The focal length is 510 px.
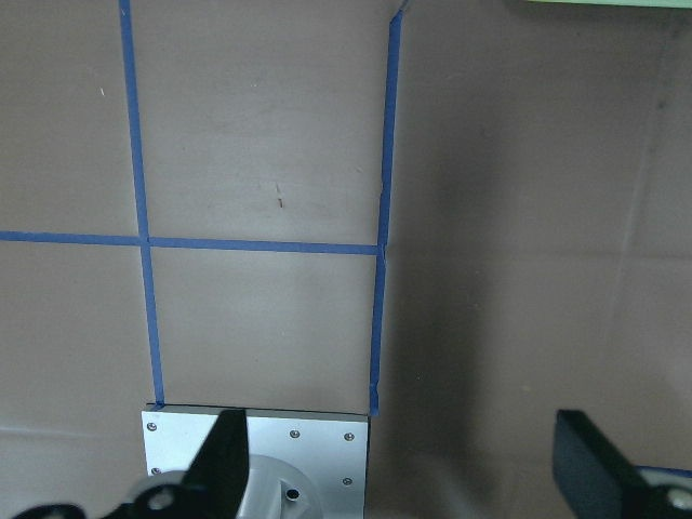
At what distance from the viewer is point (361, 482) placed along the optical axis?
1.851 feet

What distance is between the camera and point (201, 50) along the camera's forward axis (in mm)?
451

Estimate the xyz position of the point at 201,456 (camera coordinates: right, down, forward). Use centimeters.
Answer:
(-3.6, 4.6, 11.9)

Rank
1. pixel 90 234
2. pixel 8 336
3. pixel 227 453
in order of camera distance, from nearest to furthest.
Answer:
1. pixel 227 453
2. pixel 90 234
3. pixel 8 336

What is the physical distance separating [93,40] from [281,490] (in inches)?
18.92

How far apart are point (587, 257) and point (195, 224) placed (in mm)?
387

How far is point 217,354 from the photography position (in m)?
0.540

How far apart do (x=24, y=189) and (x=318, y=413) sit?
1.232 ft

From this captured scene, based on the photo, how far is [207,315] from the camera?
20.78 inches

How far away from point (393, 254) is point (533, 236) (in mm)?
137

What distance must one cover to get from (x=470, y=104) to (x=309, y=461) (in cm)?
40.7

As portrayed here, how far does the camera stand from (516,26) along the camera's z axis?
1.436ft

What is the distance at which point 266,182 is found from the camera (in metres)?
0.485

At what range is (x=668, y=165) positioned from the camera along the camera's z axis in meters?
0.467

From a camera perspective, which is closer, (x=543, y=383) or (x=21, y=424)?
(x=543, y=383)

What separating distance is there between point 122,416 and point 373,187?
0.380m

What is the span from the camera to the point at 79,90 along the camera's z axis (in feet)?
1.528

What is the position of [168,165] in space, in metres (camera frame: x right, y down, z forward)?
(-0.179, -0.089, 0.484)

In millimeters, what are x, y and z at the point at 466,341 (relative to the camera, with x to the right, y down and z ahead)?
(116, 85, 525)

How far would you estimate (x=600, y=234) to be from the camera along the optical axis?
0.488 m

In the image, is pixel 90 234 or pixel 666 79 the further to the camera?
pixel 90 234

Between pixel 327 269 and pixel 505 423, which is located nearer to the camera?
pixel 327 269

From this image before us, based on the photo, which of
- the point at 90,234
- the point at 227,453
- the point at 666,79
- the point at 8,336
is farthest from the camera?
the point at 8,336
